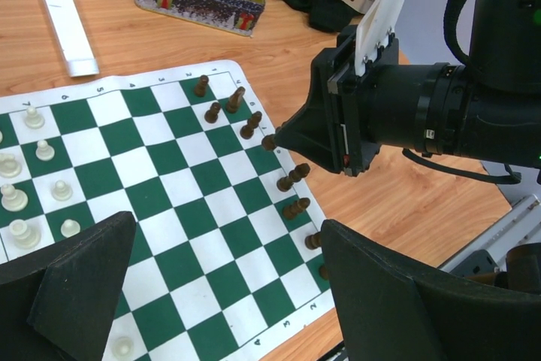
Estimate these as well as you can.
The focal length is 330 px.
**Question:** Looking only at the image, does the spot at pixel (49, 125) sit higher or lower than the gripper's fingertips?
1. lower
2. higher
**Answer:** 2

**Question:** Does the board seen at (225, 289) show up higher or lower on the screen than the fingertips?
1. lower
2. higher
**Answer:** 1

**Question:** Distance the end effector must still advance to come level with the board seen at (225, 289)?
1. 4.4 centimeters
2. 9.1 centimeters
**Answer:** 1

